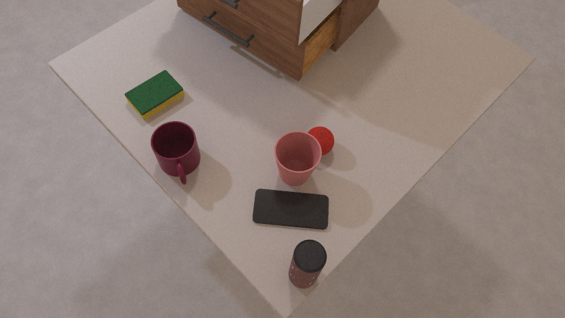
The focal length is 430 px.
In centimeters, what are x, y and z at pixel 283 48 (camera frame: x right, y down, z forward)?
(0.2, -23.9, 92.2)

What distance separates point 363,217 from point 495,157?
1257 millimetres

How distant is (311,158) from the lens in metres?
0.85

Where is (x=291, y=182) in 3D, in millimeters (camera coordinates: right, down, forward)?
(18, 46, 843)

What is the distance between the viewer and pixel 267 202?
0.84 meters

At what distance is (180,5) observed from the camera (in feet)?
3.48

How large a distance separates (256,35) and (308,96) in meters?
0.18

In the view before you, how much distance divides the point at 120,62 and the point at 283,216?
53.2 cm

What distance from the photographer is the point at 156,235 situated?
1606 millimetres

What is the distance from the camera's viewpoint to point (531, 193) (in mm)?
1766

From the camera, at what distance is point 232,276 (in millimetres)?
1549

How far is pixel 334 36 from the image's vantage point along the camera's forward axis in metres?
1.02

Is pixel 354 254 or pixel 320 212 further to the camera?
pixel 354 254

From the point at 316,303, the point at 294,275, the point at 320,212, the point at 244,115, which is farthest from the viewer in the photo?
the point at 316,303

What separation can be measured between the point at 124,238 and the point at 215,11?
987mm

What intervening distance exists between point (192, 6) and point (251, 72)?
222mm

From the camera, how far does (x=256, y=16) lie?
84.8 centimetres

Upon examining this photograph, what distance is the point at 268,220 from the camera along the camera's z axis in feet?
2.70

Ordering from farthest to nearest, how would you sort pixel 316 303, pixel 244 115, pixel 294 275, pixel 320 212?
pixel 316 303, pixel 244 115, pixel 320 212, pixel 294 275

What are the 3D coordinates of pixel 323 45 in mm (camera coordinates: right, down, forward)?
(96, -264, 987)

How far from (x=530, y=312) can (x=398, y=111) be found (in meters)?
1.08

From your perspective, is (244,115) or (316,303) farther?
(316,303)
